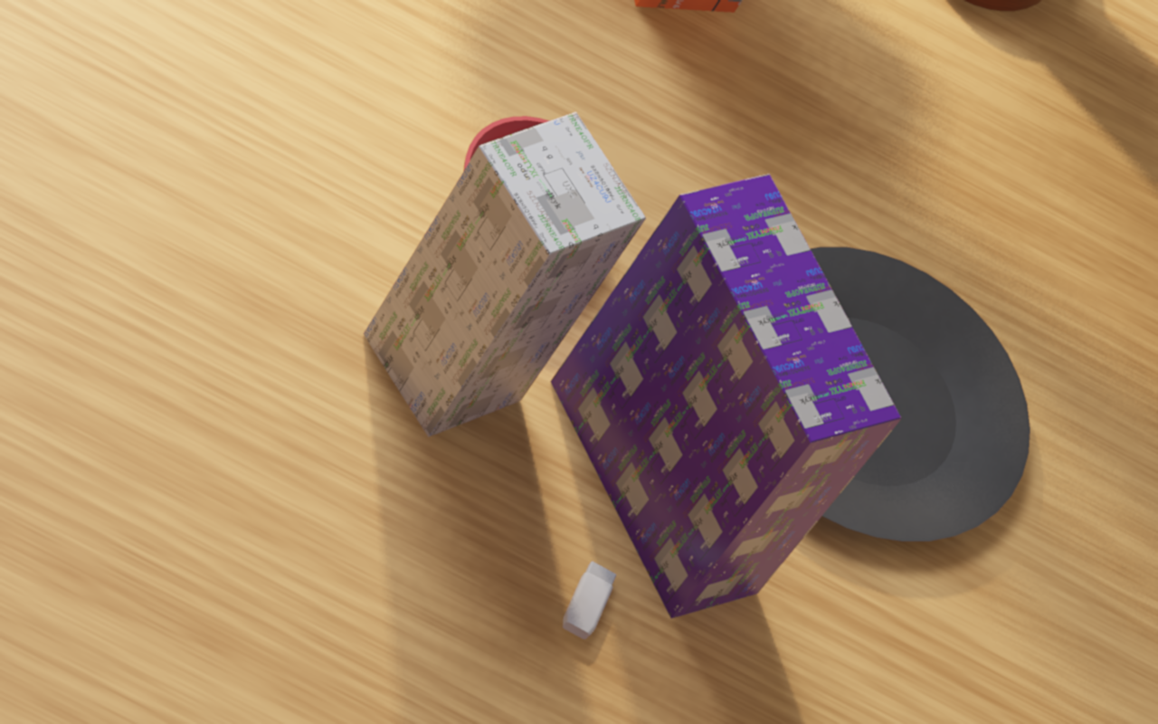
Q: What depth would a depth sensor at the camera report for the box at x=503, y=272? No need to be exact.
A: around 2.6 metres
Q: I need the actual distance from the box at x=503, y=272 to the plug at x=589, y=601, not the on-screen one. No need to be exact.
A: around 0.2 metres
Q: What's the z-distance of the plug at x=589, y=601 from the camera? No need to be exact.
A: around 2.7 metres
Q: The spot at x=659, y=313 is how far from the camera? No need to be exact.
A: around 2.6 metres
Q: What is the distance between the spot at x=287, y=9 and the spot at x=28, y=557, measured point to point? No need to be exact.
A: around 0.4 metres
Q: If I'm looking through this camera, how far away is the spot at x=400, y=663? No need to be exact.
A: around 2.6 metres
